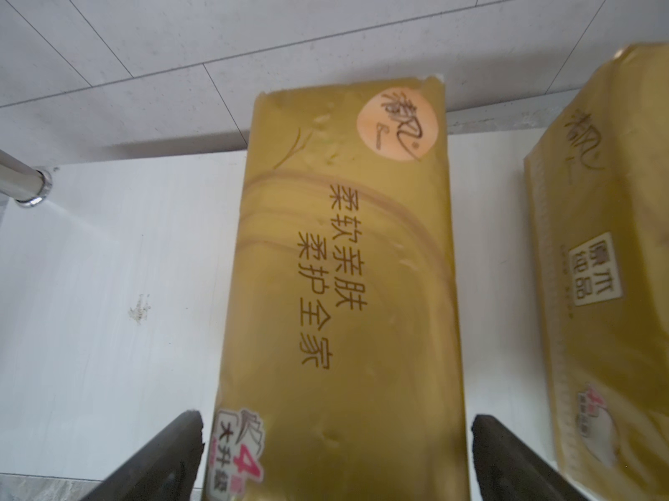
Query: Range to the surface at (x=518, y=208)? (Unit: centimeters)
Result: ~17.2 cm
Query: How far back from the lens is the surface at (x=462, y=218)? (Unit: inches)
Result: ~6.8 in
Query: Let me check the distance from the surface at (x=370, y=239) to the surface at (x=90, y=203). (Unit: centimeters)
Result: ~23.2 cm
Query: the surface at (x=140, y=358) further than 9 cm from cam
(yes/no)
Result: yes
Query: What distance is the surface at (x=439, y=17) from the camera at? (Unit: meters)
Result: ~0.221 m
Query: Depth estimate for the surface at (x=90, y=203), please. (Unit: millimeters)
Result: ~211 mm
